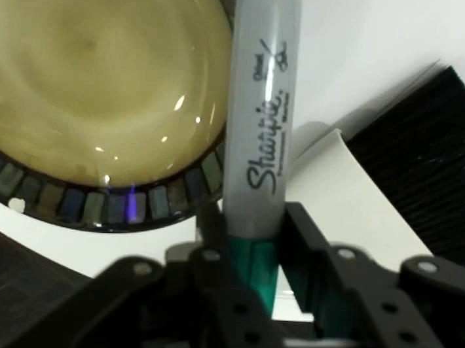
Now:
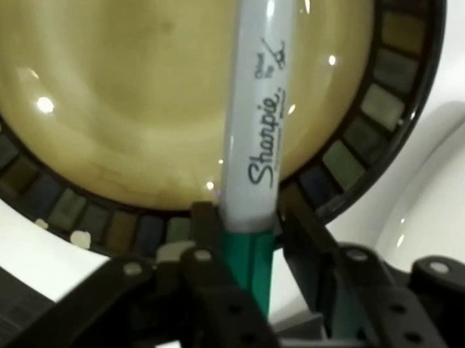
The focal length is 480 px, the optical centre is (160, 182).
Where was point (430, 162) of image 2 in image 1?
[293, 166]
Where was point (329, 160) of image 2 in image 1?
[205, 166]
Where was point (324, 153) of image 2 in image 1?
[203, 159]
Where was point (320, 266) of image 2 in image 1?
on the gripper
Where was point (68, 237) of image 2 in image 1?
[7, 203]
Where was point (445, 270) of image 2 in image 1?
on the gripper
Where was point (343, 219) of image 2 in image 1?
hidden
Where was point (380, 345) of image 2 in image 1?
on the gripper
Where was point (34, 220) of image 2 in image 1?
out of view
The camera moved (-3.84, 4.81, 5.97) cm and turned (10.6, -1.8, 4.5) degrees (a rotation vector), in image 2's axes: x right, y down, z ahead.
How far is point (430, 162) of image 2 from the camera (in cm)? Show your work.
Match in image 1: (293, 166)
Lens distortion: small
With the camera's turn undone = (293, 166) rotated by (-10.6, 1.8, -4.5) degrees = (313, 244)
Parallax in x = 313 - 430 = -117 px
Pixels from centre = 313 - 160 = 153 px
Depth = (focal length * move right - pixels from centre * move ahead) / parallax = (480 * (-3.84) - 153 * 5.97) / (-117) = (-1843.2 - 913.41) / (-117) = -2756.61 / (-117) = 23.6 cm
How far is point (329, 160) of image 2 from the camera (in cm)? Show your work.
Match in image 1: (205, 166)
Lens distortion: small
With the camera's turn undone = (205, 166) rotated by (-10.6, 1.8, -4.5) degrees = (223, 251)
Parallax in x = 223 - 329 = -106 px
Pixels from centre = 223 - 160 = 63 px
Depth = (focal length * move right - pixels from centre * move ahead) / parallax = (480 * (-3.84) - 63 * 5.97) / (-106) = (-1843.2 - 376.11) / (-106) = -2219.31 / (-106) = 20.9 cm
